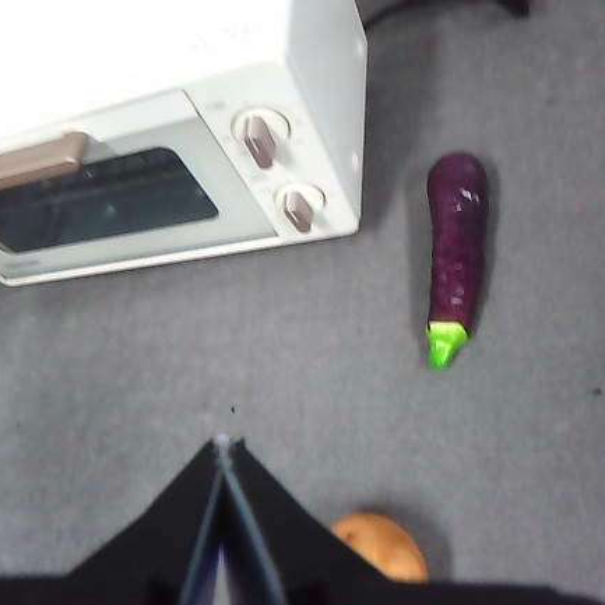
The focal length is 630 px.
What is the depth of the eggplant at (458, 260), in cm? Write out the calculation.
Physical size ~ 3.5 cm
Opposite edges: (432, 260), (484, 260)
Size in the image = 484 - 432 = 52 px
Depth = focal length * physical size / size in the image = 630 * 3.5 / 52 = 42.4 cm
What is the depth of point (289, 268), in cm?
53.6
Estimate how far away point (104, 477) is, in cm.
52.1
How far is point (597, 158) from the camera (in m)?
0.464
